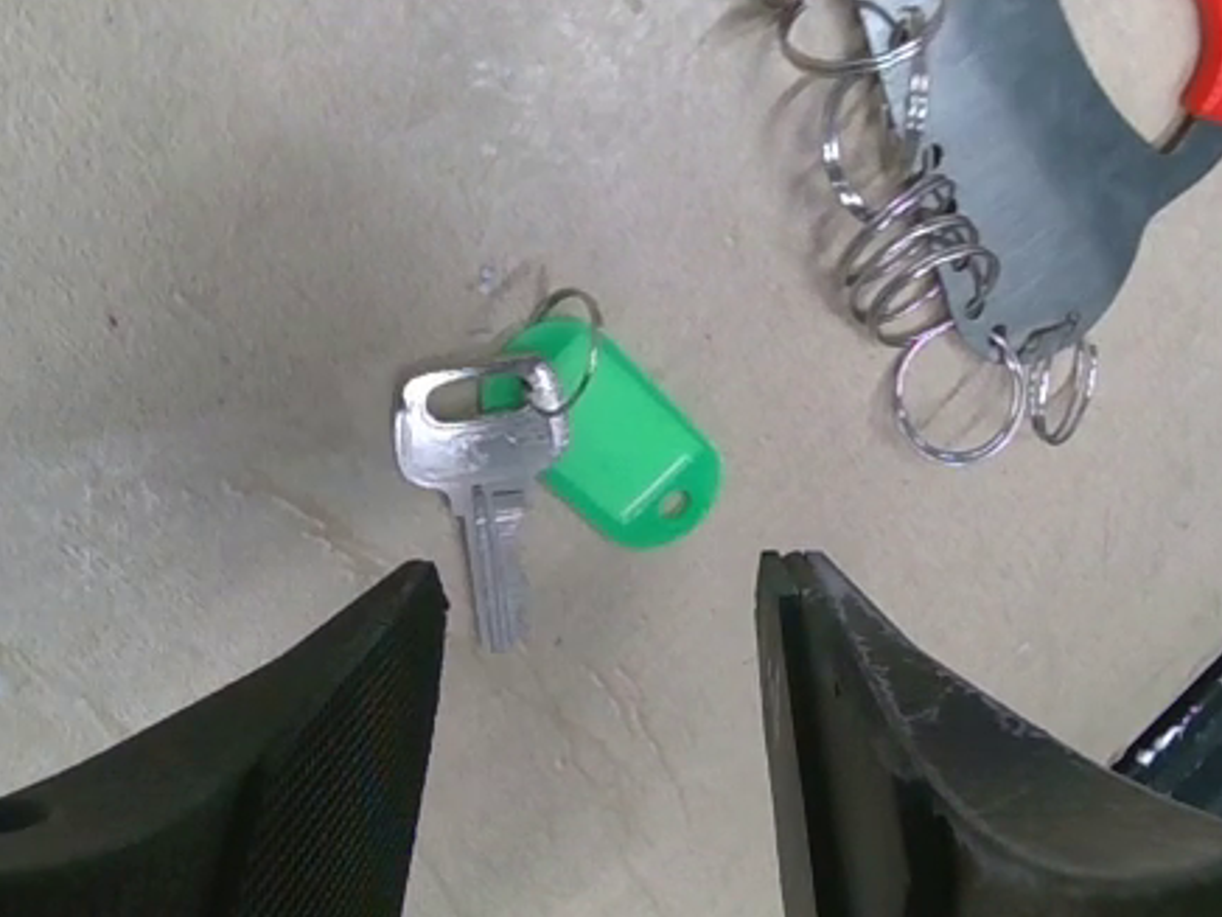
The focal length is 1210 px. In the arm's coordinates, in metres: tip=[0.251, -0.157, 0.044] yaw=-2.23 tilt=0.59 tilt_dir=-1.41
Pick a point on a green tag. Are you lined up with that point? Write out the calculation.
Green tag: at (634, 475)
Spot straight below the gripper: (523, 437)
Offset right in the image ≈ 0.018 m
Offset up in the image ≈ -0.010 m
Image right, in the arm's axes = (cos(yaw), sin(yaw)) = (cos(-2.23), sin(-2.23)) = (-0.612, -0.790)
Image up, in the arm's axes = (-sin(yaw), cos(yaw)) = (0.790, -0.612)
Move = offset right · image right + offset up · image up = 0.018 · (-0.612, -0.790) + (-0.010) · (0.790, -0.612) = (-0.019, -0.008) m
New position = tip + move = (0.251, -0.157) + (-0.019, -0.008) = (0.232, -0.165) m
Distance to move = √((-0.019)² + (-0.008)²) = 0.021 m
Lined up (within 0.02 m)? 0.021 ≥ 0.02, so no
